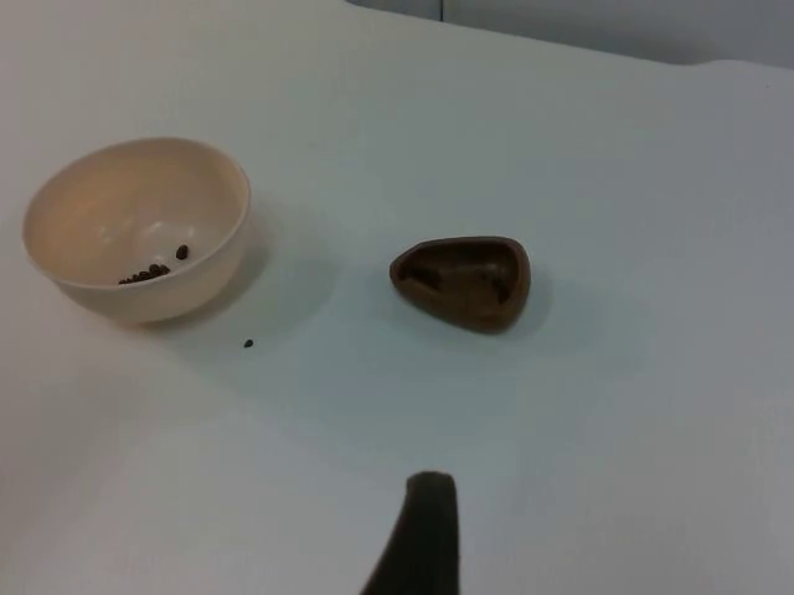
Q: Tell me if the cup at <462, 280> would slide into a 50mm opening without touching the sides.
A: No
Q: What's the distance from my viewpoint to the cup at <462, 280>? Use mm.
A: 523mm
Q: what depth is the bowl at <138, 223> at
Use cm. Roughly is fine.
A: 56cm
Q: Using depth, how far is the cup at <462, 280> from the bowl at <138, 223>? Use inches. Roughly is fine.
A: 10in
